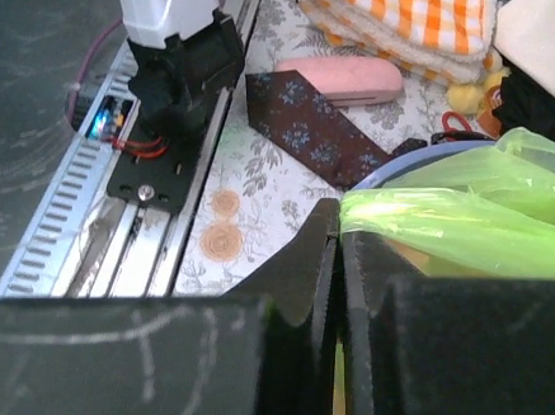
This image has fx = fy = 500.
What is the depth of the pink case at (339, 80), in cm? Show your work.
Physical size ≈ 6.0 cm
Edges: (339, 58), (340, 106)
Size in the image = √((340 - 339)² + (106 - 58)²) = 48 px
Distance from the camera = focal length · physical size / size in the image = 500 · 6.0 / 48 = 62.5 cm
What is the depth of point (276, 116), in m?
0.547
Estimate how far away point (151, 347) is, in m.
0.032
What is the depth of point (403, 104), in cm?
63.8
